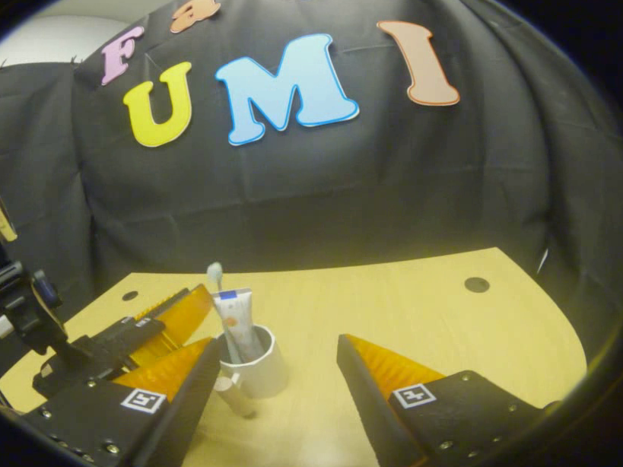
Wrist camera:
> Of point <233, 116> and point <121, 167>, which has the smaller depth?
point <233, 116>
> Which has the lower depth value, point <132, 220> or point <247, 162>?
point <247, 162>
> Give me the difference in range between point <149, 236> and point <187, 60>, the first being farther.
205 mm
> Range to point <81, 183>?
640 mm
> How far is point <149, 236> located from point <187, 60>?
676 mm
